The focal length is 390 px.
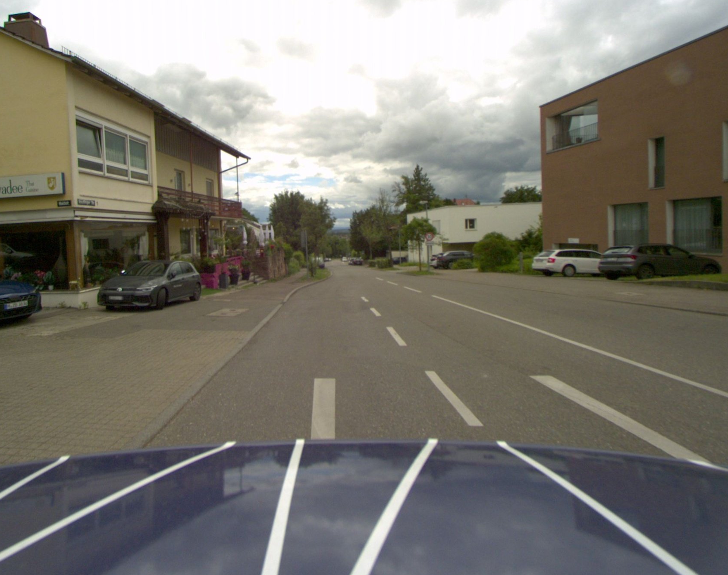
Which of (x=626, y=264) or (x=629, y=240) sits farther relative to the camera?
(x=629, y=240)

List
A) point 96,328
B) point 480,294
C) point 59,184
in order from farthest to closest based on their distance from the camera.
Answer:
point 480,294
point 59,184
point 96,328

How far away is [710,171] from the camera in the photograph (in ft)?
65.5

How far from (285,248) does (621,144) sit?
25.7 m

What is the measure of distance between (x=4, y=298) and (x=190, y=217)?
932 cm

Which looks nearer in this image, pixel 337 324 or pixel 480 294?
pixel 337 324

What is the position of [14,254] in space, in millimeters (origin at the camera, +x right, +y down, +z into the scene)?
(-13147, -1166, 12785)

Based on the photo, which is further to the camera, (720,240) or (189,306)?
(720,240)

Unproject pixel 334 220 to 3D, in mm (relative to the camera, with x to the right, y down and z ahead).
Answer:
(-2599, -5515, 31580)

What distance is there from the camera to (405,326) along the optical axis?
8945 millimetres

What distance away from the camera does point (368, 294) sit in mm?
16129

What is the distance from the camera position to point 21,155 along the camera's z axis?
9450 mm

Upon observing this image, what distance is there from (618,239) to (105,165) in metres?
26.5

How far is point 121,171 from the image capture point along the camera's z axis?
11984 millimetres

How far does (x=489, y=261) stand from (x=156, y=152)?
22949mm

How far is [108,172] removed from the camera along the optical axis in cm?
1147

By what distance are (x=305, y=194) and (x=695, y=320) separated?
7027cm

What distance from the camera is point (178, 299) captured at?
11763 millimetres

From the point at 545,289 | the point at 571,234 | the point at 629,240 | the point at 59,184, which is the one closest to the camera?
the point at 59,184

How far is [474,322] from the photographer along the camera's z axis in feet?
31.4

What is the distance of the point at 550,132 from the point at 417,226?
422 inches

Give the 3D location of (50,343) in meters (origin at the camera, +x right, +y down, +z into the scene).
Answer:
(-6.09, 1.11, 6.87)

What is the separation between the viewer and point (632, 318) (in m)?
10.4
